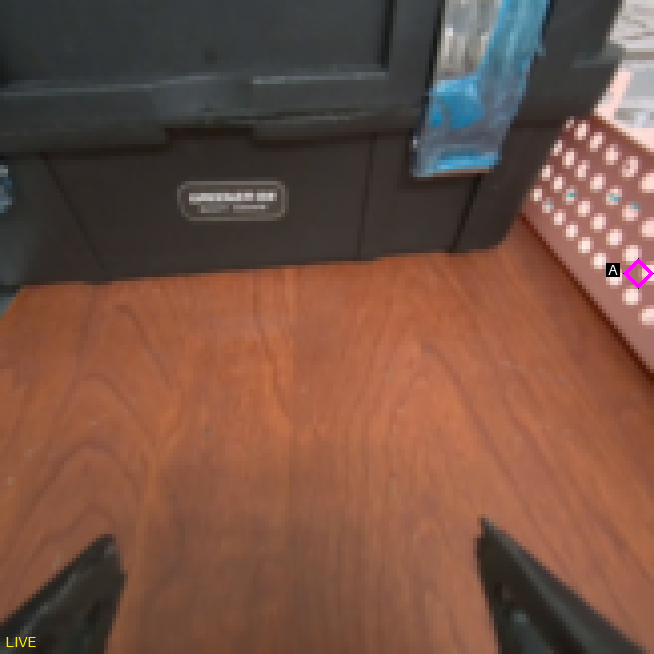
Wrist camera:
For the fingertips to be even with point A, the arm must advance 5.0 inches.
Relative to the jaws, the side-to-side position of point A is 7.0 inches to the right.
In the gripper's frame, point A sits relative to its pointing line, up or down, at 1.1 inches up.
